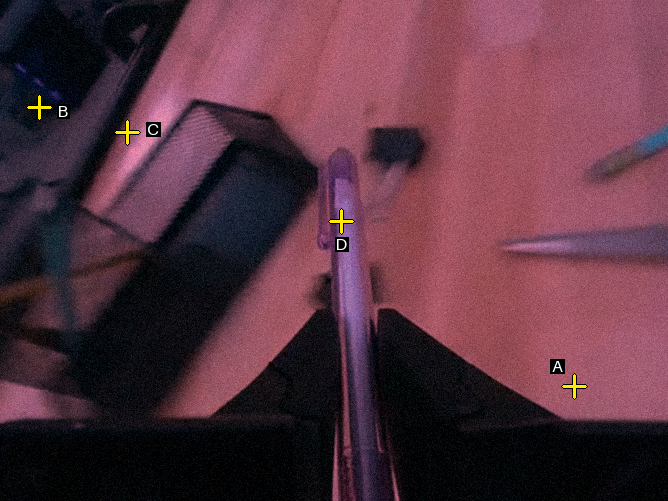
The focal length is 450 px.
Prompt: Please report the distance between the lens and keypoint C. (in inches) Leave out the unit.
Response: 18.1

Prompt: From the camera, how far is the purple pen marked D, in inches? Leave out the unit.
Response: 4.7

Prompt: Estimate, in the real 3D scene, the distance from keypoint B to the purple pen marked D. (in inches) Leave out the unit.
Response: 148.4

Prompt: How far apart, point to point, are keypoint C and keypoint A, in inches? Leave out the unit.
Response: 17.9

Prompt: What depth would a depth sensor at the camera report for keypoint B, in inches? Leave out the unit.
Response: 121.9

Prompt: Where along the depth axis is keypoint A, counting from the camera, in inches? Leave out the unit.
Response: 6.6

